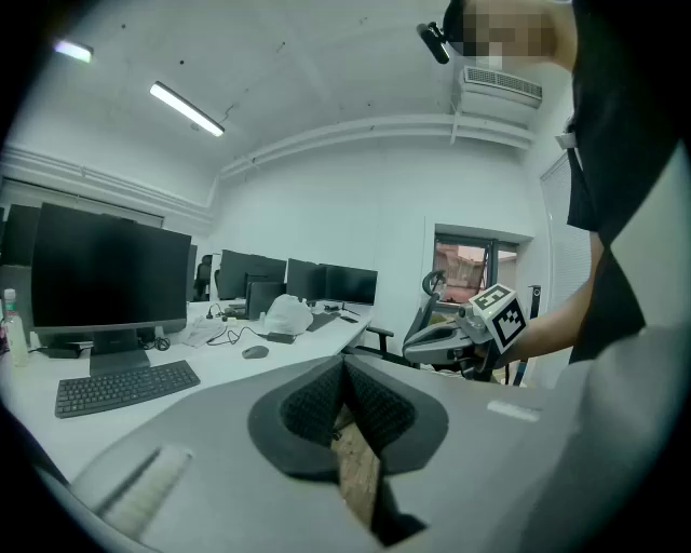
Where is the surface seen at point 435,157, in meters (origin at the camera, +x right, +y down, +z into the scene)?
(1.095, -1.446, 1.563)

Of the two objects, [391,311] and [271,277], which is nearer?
[271,277]

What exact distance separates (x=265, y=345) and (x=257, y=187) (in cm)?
297.3

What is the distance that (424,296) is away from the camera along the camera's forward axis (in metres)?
1.095

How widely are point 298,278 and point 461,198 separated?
1843 millimetres

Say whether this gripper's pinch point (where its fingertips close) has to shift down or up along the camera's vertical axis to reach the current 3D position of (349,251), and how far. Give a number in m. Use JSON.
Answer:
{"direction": "up", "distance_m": 0.343}

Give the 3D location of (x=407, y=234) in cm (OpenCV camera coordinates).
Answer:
(66.0, -43.9, 163.3)

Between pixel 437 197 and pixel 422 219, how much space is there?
1.081 ft

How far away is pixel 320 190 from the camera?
206.6 centimetres

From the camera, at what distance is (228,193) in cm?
290.3

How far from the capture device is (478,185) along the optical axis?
138.2cm

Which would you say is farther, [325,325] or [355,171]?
[355,171]

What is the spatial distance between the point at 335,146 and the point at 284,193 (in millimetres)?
1063

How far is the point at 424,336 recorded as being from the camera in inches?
10.70

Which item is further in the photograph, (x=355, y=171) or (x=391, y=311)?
(x=355, y=171)

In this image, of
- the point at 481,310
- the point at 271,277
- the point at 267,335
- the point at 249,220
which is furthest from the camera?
the point at 249,220

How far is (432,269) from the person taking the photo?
152.9cm

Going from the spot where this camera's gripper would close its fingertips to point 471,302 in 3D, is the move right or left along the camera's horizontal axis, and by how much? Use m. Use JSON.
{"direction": "right", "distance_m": 0.205}

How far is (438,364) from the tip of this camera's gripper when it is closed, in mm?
167

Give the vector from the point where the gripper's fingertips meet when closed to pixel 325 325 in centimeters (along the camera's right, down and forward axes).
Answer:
(-14.9, 30.2, 102.7)

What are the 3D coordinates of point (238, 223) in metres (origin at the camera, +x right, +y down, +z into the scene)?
(-2.001, -0.997, 2.648)

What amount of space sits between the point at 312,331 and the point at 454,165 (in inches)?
89.25

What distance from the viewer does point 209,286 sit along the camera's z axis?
7.524 feet

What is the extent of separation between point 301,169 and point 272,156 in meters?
0.552

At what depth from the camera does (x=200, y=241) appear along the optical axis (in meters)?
2.719

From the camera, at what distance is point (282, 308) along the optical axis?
84.9cm

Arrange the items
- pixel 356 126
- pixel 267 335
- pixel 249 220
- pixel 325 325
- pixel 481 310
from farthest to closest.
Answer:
1. pixel 249 220
2. pixel 356 126
3. pixel 325 325
4. pixel 267 335
5. pixel 481 310
